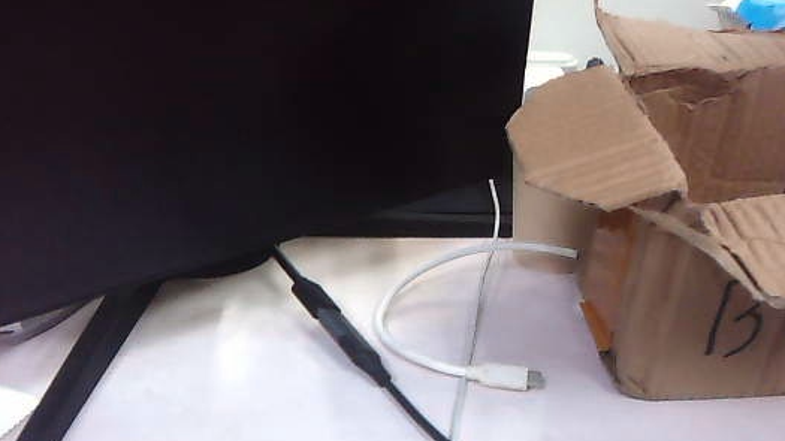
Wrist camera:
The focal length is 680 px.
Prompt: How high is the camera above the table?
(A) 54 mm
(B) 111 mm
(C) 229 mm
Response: C

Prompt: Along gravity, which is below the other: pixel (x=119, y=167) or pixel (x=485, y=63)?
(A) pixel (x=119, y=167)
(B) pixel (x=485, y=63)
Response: A

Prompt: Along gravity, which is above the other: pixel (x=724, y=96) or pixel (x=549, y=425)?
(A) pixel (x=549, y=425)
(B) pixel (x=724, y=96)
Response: B

